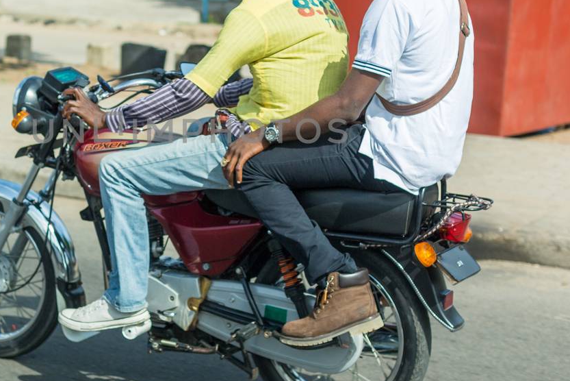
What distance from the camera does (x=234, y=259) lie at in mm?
4437

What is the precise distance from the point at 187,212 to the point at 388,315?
2.67ft

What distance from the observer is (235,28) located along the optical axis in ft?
13.5

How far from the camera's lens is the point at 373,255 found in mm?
4248

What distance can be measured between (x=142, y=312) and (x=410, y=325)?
39.4 inches

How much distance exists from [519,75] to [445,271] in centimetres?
673

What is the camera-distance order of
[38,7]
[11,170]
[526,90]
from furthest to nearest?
1. [38,7]
2. [526,90]
3. [11,170]

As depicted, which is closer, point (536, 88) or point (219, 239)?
point (219, 239)

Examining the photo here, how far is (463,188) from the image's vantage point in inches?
323

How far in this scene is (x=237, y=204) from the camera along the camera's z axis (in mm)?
4313

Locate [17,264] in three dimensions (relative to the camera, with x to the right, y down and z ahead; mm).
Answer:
(-1107, 306, 4902)

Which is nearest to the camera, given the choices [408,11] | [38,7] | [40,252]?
[408,11]

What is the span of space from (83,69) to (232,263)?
10.7m

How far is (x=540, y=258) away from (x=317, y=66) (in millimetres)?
3109

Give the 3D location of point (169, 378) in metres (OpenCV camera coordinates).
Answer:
(-0.47, 0.77, 4.92)

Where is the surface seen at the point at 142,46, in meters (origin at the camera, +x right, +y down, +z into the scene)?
(-1.51, -1.53, 12.58)

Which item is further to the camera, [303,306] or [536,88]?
[536,88]

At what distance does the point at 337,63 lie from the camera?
4273mm

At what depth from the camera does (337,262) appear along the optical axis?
13.6ft

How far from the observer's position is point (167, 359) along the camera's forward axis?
5177mm

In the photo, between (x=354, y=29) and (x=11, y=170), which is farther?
(x=354, y=29)

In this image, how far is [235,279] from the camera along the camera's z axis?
14.7 ft

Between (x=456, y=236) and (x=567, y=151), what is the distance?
5.74 meters
